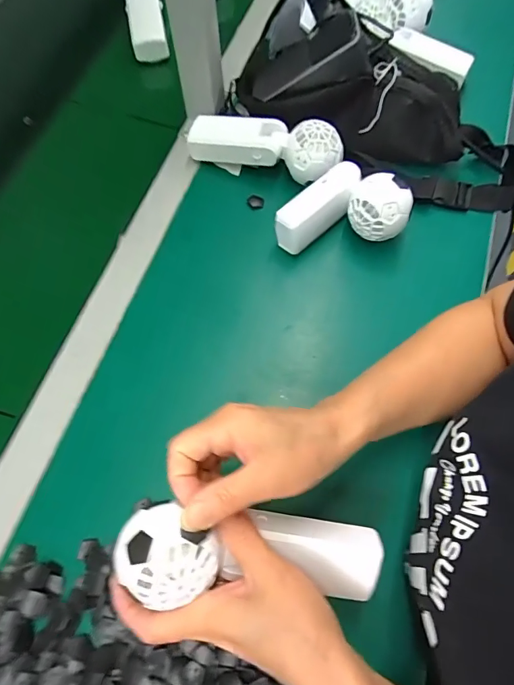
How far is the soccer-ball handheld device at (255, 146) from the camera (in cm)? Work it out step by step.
Edges: (186, 145), (344, 154)
Actual span ≈ 17.5 cm
Span in pixels = √((344 - 186)² + (154 - 145)²) = 158 px
Focal length ≈ 420 px
Distance from the camera = focal length × actual span / span in pixels = 420 × 17.5 / 158 = 46.5 cm
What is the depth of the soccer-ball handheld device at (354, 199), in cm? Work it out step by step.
Edges: (274, 220), (413, 198)
Actual span ≈ 14.6 cm
Span in pixels = √((413 - 274)² + (220 - 198)²) = 141 px
Distance from the camera = focal length × actual span / span in pixels = 420 × 14.6 / 141 = 43.5 cm
